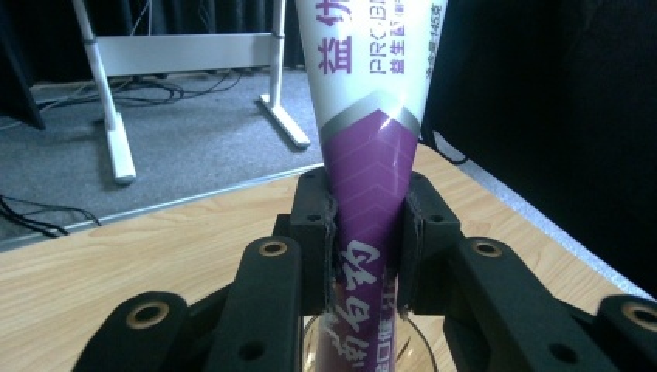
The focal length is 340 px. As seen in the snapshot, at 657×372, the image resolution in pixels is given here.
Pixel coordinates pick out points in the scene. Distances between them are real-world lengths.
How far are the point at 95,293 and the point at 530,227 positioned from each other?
502mm

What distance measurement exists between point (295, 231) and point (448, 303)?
0.040 metres

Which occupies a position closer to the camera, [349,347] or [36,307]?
[349,347]

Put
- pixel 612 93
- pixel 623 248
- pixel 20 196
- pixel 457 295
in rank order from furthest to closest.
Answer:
pixel 20 196, pixel 623 248, pixel 612 93, pixel 457 295

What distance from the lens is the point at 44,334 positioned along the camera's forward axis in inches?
10.19

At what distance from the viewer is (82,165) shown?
127.5cm

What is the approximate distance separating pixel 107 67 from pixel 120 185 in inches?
19.05

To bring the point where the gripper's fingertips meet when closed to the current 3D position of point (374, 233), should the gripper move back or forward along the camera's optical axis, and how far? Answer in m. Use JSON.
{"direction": "back", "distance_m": 0.025}

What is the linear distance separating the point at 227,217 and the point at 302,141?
1177mm

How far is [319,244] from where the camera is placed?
78 millimetres

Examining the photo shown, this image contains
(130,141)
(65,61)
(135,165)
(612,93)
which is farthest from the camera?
(65,61)

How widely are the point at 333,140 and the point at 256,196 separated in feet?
1.125

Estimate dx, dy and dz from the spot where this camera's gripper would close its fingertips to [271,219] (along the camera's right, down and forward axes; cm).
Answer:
(-7.5, 3.6, 27.8)

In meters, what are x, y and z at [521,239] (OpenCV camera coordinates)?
(0.246, 0.068, 0.426)

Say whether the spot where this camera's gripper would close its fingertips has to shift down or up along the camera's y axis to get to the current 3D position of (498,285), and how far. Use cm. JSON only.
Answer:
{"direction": "down", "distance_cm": 1.6}

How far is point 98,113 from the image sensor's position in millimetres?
1540

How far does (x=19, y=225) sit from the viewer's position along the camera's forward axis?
103.6cm

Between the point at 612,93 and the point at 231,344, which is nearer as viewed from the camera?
the point at 231,344

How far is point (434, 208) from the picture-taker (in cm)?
8.3

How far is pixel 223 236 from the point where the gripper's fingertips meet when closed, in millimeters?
280

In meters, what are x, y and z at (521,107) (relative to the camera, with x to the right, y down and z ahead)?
(0.653, -0.266, 1.132)

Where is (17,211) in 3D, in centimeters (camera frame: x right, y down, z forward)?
(-99.8, 8.1, 107.2)

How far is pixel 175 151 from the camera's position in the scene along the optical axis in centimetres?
141.9

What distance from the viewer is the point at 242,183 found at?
133.0cm

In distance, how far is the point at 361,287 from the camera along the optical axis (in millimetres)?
89

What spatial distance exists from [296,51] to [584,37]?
1662 mm
